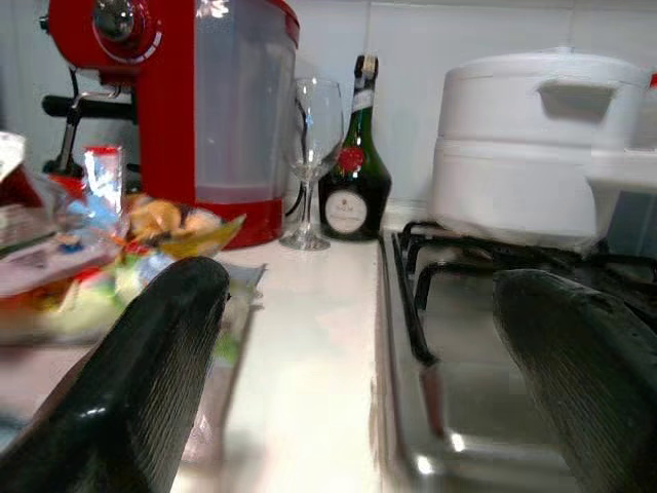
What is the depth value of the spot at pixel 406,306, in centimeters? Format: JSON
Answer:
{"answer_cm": 28.1}
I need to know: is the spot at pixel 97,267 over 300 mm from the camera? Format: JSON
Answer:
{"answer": false}
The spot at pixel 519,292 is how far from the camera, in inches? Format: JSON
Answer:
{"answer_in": 3.6}
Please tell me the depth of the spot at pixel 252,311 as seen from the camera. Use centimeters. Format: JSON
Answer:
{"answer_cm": 29.8}
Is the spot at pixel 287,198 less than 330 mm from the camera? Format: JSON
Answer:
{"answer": false}
